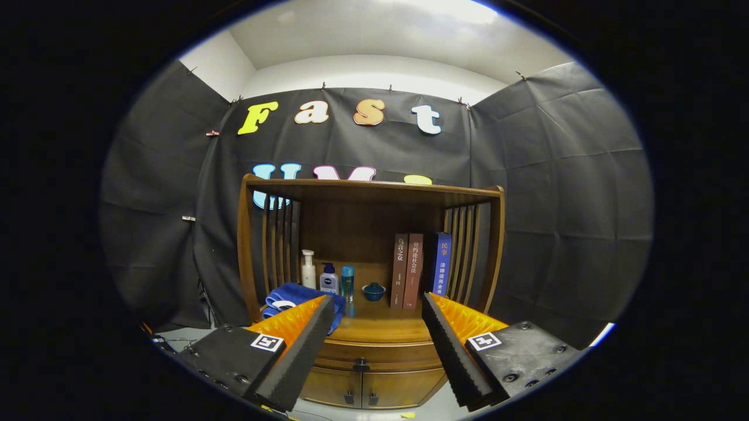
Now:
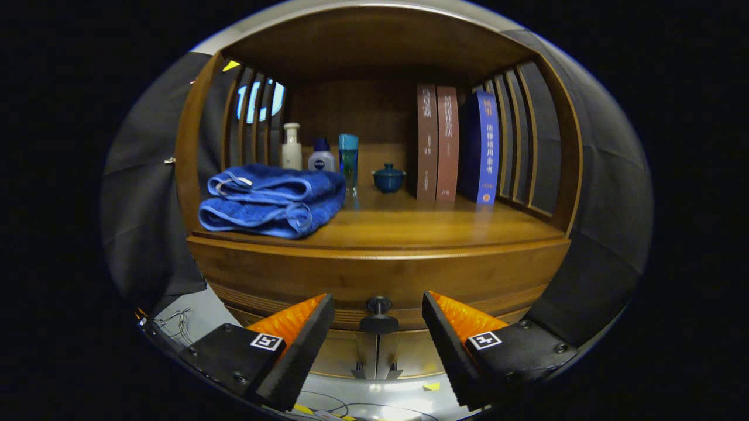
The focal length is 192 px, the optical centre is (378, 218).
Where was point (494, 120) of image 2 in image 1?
[447, 258]
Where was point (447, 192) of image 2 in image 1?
[410, 304]
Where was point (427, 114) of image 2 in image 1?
[400, 259]
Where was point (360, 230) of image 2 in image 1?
[353, 337]
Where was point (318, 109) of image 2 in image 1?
[325, 229]
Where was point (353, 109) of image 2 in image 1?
[351, 233]
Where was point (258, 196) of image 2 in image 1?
hidden
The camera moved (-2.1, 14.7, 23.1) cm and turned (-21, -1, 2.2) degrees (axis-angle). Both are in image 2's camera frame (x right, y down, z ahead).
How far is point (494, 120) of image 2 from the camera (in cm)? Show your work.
Match in image 1: (447, 258)
Lens distortion: too large to triangulate
Estimated depth ≈ 26.4 cm
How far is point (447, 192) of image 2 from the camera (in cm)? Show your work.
Match in image 1: (410, 304)
Lens distortion: too large to triangulate
Estimated depth ≈ 34.6 cm
